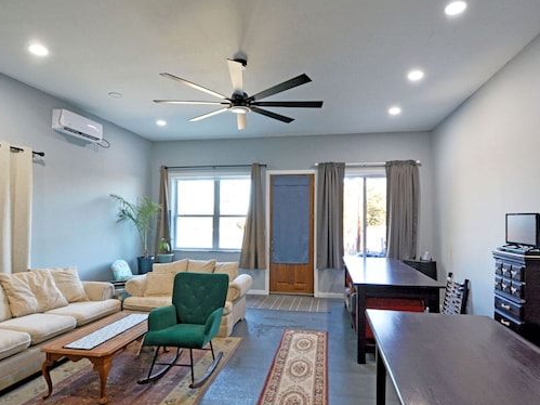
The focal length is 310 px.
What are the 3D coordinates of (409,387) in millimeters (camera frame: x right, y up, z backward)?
(476, -628, -1039)

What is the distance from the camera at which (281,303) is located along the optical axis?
526 centimetres

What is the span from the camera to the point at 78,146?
182 inches

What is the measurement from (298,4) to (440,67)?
1807mm

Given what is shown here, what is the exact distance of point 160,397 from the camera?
246 cm

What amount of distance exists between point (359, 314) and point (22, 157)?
410cm

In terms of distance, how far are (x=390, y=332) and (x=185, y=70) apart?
318cm

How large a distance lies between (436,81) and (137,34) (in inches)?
125

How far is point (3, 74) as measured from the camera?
3.61m

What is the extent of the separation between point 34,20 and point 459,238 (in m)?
5.30

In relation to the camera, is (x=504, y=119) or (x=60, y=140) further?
(x=60, y=140)

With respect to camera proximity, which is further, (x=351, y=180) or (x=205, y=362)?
(x=351, y=180)

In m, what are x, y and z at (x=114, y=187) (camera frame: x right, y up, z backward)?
(-2.59, 0.24, -5.35)

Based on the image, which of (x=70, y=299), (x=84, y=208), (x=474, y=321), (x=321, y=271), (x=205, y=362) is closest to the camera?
(x=474, y=321)

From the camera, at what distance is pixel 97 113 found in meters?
4.87

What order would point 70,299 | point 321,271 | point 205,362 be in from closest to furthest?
point 205,362, point 70,299, point 321,271

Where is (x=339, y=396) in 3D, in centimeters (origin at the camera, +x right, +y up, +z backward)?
(55, -154, -243)

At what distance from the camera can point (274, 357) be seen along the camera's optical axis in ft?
10.3

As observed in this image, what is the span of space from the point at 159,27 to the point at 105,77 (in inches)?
53.1

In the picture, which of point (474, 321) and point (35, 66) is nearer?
point (474, 321)

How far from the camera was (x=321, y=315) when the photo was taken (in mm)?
4565

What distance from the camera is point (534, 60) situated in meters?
2.74

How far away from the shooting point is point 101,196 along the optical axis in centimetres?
504
